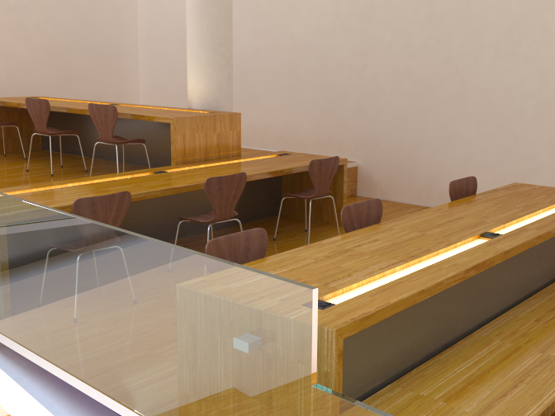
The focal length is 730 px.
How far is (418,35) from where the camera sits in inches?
281

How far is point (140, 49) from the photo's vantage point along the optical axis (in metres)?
9.94

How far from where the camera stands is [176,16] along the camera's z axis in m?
9.39

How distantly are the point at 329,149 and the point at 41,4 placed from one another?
3.90 m

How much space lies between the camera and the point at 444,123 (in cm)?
708

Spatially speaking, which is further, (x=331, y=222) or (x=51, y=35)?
(x=51, y=35)

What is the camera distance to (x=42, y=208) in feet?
11.4

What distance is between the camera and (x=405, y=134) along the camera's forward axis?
24.3ft

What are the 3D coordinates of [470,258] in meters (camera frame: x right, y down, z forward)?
(0.86, 0.23, 3.22)

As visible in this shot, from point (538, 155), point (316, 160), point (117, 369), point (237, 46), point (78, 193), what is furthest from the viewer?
point (237, 46)

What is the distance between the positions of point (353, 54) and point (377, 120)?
2.45 feet

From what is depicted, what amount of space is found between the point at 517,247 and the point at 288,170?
2.63 meters

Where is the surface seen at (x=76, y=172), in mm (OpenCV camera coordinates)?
(-1883, -340, 7005)

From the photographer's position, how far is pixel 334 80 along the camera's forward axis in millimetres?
7895

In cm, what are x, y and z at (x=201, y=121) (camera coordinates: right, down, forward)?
(-62, -72, 610)

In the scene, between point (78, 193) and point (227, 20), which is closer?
point (78, 193)

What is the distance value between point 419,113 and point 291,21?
6.31 feet

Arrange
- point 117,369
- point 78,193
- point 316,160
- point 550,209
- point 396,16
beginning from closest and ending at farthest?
point 117,369, point 550,209, point 78,193, point 316,160, point 396,16

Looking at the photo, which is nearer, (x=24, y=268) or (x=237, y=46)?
(x=24, y=268)

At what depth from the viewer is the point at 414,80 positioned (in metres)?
7.24

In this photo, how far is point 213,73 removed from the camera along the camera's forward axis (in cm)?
675

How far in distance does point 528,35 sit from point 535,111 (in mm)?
674

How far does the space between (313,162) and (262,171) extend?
40 cm
